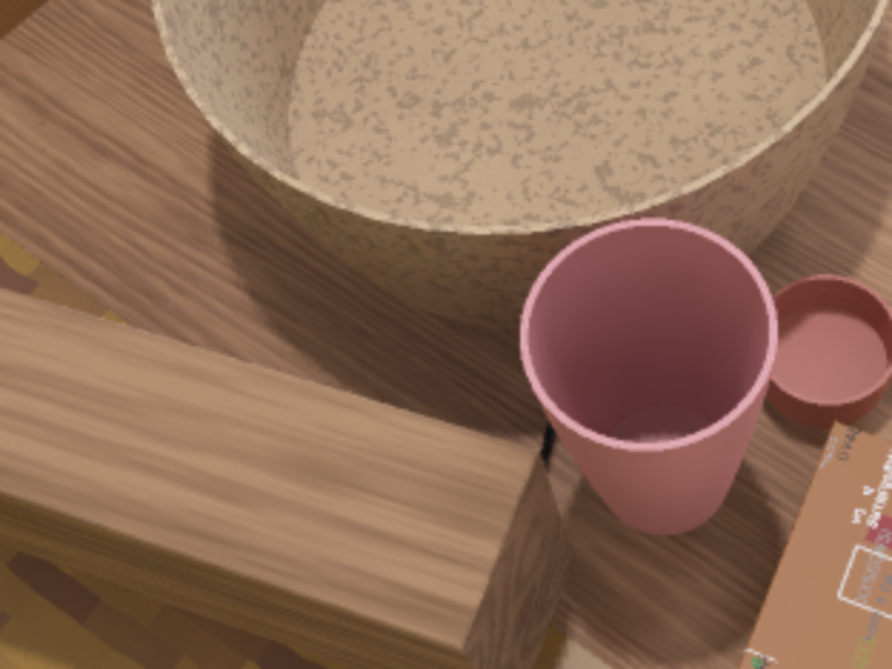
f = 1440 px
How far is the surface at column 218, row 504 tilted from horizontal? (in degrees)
0 degrees

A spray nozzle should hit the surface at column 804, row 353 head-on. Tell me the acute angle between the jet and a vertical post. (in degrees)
0 degrees

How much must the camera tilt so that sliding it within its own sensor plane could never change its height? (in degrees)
28 degrees

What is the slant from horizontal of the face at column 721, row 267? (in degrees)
85 degrees

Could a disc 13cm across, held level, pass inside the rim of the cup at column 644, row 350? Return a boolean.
False

